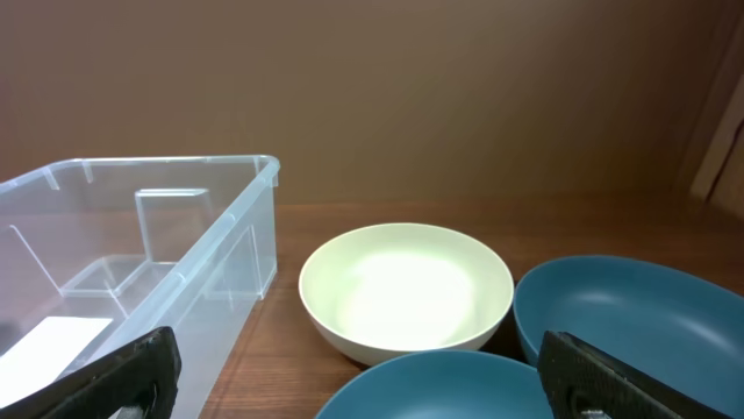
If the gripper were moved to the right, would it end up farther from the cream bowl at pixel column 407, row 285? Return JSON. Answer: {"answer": false}
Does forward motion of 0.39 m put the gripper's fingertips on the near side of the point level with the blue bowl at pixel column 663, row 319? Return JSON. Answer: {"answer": false}
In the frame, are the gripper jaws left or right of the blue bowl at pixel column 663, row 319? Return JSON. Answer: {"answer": "left"}
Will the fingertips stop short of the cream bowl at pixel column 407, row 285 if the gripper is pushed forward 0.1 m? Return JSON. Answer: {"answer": true}
